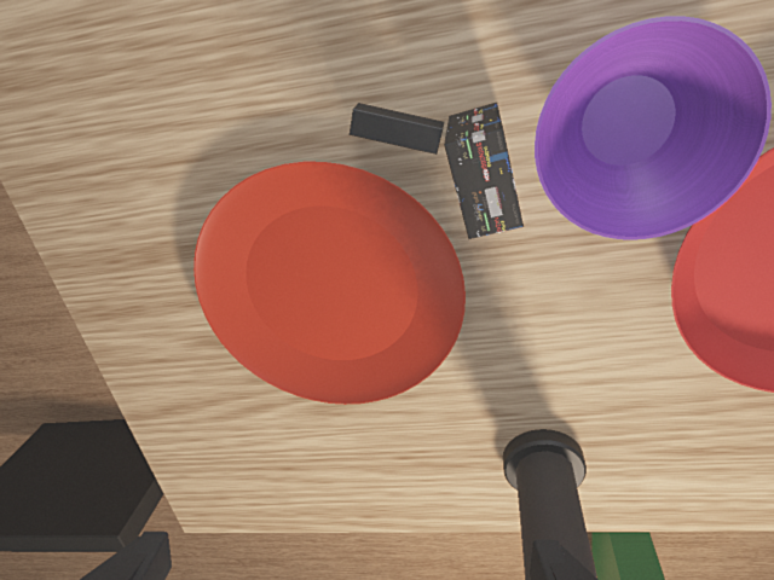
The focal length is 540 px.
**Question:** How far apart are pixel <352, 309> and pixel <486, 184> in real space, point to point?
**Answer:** 0.228 meters

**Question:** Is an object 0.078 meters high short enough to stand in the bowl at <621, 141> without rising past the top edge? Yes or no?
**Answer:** no

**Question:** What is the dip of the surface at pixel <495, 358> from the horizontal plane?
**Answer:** 0°

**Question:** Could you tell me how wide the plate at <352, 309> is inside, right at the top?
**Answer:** 0.267 meters

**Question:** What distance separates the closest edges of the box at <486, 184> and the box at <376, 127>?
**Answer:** 0.005 meters

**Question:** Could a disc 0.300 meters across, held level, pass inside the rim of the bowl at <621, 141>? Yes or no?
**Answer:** no

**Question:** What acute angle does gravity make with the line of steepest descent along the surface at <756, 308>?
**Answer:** 90°

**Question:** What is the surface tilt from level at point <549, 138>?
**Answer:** 56°

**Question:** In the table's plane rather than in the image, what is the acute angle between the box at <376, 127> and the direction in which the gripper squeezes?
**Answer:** 10°

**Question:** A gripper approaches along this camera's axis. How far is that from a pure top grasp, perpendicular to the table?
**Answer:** 30°

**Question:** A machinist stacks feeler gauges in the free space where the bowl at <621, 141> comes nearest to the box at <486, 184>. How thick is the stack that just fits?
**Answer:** 0.017 meters

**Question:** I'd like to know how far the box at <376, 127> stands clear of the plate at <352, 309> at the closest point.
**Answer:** 0.028 meters

